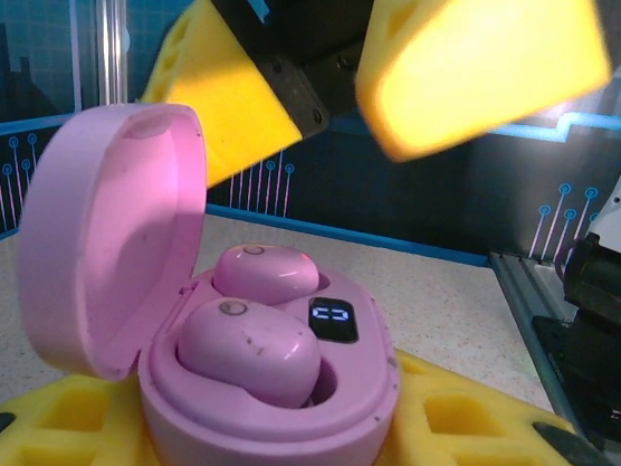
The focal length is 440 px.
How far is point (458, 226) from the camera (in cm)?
74.8
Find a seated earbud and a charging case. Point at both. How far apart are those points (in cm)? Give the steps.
Seated earbud: at (244, 343), depth ≈ 5.8 cm
Charging case: at (112, 226), depth ≈ 6.9 cm
Offset in the image plane ≈ 2.6 cm
Depth offset = 6.9 − 5.8 = 1.1 cm
Straight-line distance = √(offset in the image plane² + depth offset²) = √(2.6² + 1.1²) = 2.8 cm
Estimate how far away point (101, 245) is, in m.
0.065
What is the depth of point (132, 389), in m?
0.066
